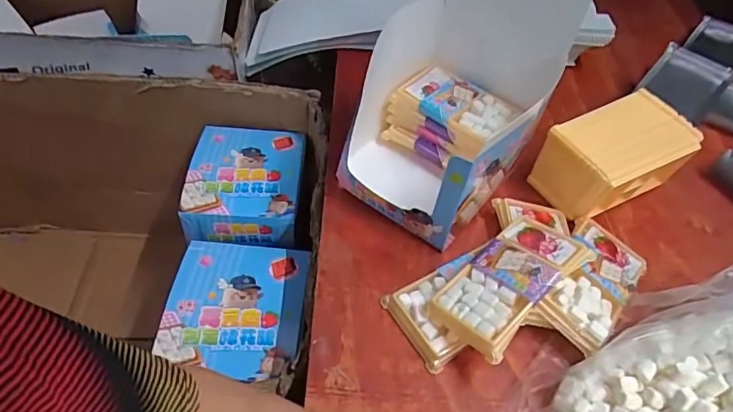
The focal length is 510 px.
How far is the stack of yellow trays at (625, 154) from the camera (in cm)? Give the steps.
Edges: (533, 188), (685, 119)
Real span: about 17.4 cm
Span in pixels = sqrt((685 - 533)^2 + (188 - 119)^2) = 167 px
Depth = focal length * real span / span in pixels = 510 * 17.4 / 167 = 53.1 cm
